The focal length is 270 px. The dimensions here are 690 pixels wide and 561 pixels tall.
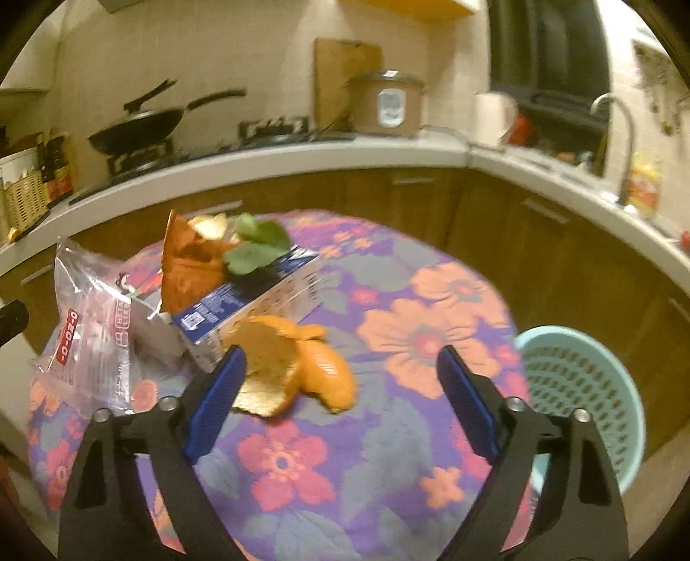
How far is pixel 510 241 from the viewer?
672mm

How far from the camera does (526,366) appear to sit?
313mm

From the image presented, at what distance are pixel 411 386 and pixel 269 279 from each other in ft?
0.453

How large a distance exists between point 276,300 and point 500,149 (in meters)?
1.007

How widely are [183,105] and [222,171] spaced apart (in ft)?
2.111

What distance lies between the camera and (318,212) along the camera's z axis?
460mm

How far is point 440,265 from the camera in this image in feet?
1.032

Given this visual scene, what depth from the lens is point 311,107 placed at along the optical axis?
929mm

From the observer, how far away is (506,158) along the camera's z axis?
65.6 cm

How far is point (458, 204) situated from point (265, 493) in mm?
843

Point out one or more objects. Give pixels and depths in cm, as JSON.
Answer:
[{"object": "floral table", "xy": [431, 302], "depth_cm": 26.2}]

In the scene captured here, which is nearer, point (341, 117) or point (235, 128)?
point (235, 128)

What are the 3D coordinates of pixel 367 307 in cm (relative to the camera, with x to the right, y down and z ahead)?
(2.2, 2.7, 25.7)

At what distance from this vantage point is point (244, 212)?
0.497 m

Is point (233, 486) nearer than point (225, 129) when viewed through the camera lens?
Yes

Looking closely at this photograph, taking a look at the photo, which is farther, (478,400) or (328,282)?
(328,282)

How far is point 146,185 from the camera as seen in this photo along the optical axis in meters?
0.363

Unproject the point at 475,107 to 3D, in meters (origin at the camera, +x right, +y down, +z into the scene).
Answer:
(0.502, -0.663, 0.770)
